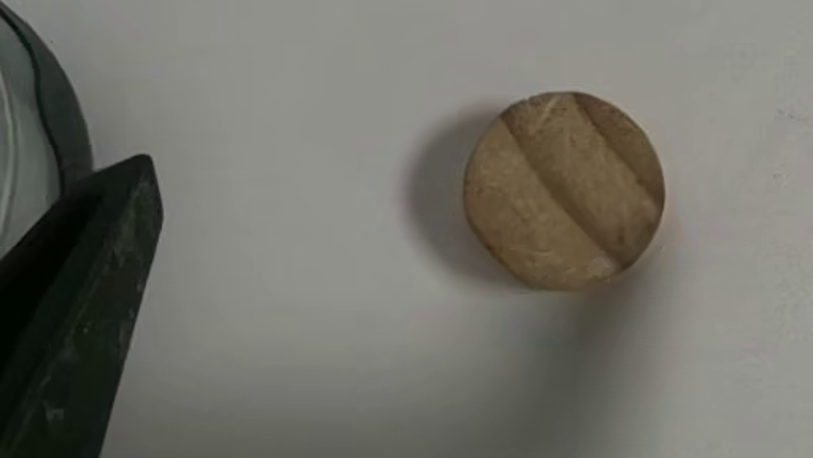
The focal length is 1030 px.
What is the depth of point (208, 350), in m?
0.192
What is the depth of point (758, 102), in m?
0.190
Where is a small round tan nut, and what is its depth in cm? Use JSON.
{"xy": [566, 170], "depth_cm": 16.5}
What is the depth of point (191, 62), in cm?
19.7
